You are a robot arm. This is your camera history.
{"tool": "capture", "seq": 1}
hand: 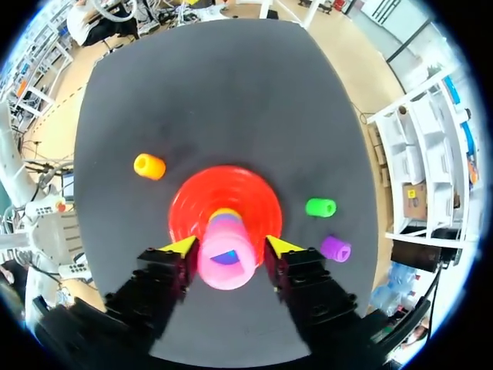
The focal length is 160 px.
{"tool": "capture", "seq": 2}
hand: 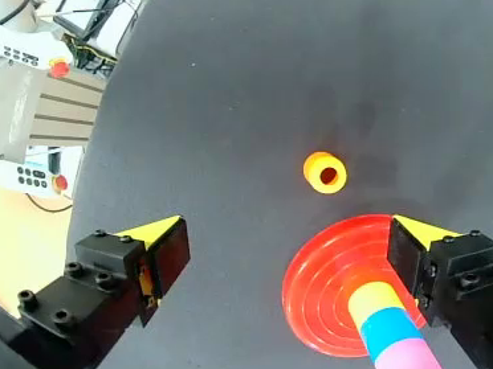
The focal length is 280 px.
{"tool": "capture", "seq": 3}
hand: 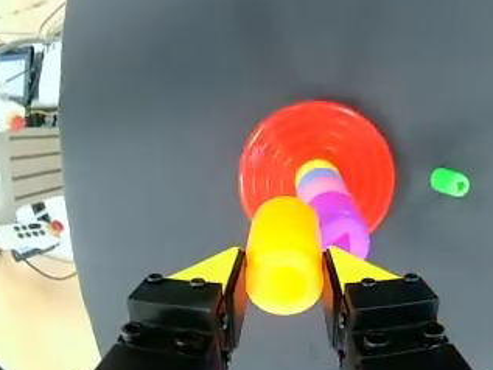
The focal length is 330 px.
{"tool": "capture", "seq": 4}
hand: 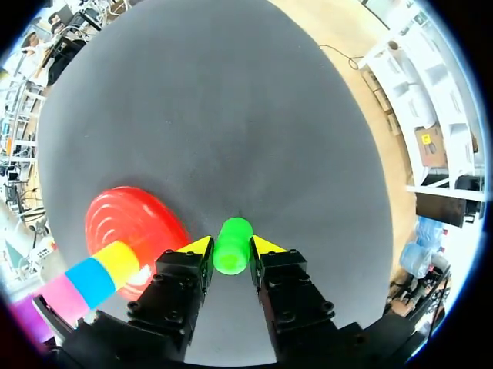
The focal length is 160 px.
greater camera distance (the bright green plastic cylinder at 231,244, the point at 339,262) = the point at 339,262
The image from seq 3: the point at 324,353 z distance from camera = 403 mm
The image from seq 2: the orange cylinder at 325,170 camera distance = 211 mm
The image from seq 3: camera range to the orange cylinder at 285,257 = 109 mm
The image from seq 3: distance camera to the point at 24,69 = 817 mm
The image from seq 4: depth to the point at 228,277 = 164 mm
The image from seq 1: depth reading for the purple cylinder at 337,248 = 213 mm
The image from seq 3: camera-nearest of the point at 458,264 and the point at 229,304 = the point at 229,304
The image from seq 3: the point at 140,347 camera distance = 73 mm
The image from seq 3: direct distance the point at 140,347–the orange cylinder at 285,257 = 57 mm
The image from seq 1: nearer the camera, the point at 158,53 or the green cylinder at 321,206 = the green cylinder at 321,206
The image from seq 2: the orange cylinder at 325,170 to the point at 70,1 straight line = 948 mm
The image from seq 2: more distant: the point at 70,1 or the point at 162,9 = the point at 70,1
